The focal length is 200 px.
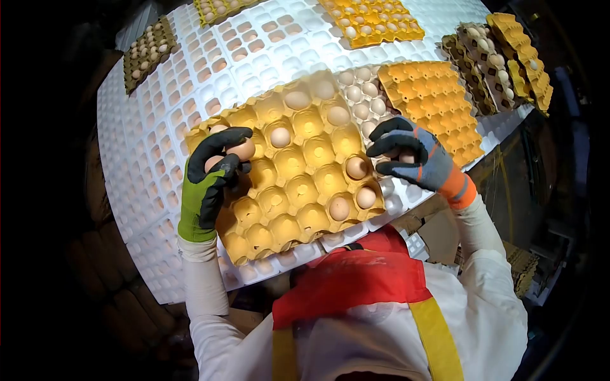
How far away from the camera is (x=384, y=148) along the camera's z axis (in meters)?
0.234

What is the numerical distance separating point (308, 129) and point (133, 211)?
708 mm

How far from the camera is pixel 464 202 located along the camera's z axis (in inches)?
7.91

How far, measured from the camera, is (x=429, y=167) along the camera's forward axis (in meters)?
0.208

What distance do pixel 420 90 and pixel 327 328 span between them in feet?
1.733

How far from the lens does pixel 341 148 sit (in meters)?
0.337

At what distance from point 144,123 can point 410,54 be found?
92.4cm

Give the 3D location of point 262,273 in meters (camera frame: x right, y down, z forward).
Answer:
(-0.124, 0.254, 0.506)

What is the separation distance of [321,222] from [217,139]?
0.217 m

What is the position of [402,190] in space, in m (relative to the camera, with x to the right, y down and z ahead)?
(0.257, 0.015, 0.474)

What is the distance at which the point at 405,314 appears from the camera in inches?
6.20

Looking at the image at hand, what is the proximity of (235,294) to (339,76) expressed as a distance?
1509 millimetres

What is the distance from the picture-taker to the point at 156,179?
494 millimetres

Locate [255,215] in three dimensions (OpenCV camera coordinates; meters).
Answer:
(-0.093, 0.056, 0.350)

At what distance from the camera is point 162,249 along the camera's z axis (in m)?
0.511

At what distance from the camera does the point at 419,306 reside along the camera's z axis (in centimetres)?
15.6

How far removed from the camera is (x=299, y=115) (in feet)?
1.065

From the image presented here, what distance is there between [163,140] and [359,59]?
26.60 inches
